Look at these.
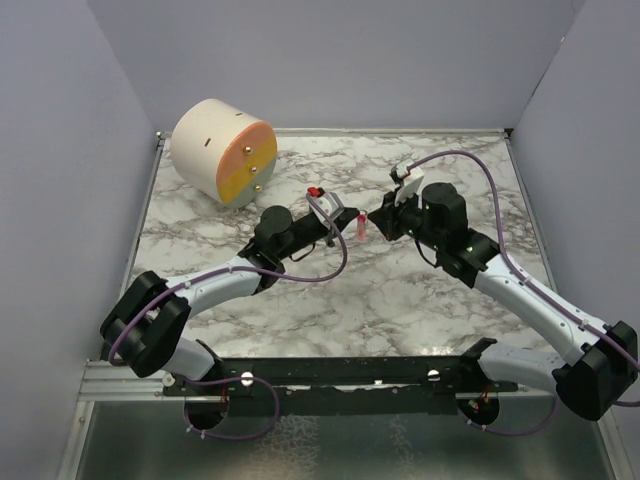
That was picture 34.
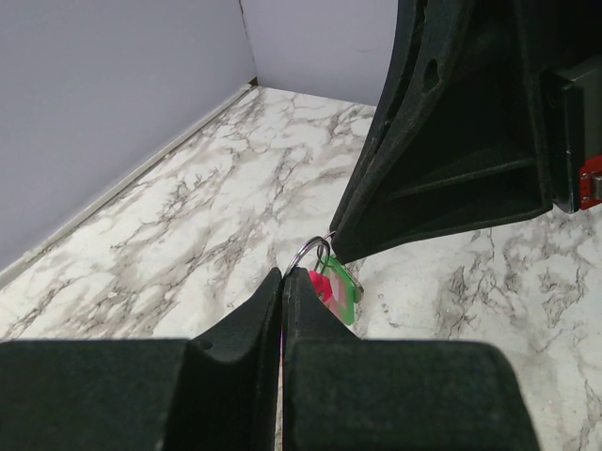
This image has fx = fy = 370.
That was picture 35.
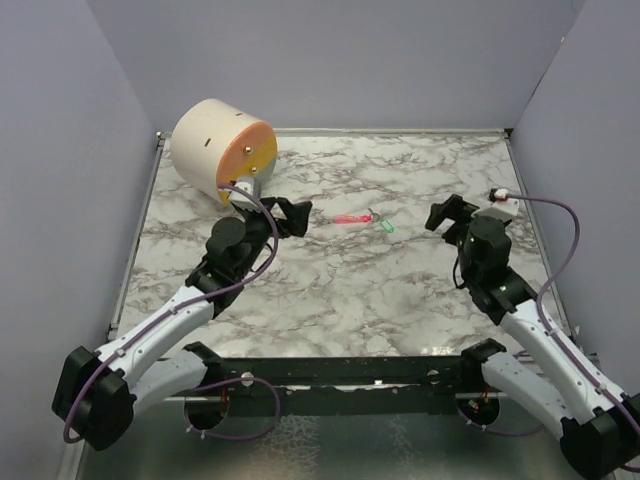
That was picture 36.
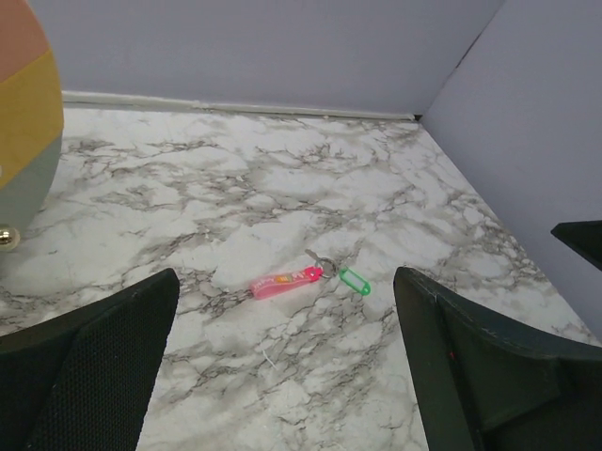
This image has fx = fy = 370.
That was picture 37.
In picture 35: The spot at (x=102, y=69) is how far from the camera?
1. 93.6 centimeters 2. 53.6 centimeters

2.

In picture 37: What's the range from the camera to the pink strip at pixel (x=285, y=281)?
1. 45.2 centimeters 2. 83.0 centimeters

1.

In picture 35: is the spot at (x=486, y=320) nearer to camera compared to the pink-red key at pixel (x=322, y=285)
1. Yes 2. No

2.

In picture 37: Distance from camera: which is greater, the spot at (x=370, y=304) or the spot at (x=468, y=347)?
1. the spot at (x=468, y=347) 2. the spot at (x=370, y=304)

2.

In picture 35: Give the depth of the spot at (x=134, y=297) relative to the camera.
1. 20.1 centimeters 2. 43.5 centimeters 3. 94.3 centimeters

2.

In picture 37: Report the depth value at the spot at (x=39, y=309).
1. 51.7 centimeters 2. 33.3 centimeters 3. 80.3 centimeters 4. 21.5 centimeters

2.

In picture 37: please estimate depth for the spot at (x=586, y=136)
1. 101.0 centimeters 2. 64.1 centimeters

2.

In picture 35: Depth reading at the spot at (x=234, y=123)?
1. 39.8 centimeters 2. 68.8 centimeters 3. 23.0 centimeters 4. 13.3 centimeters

2.

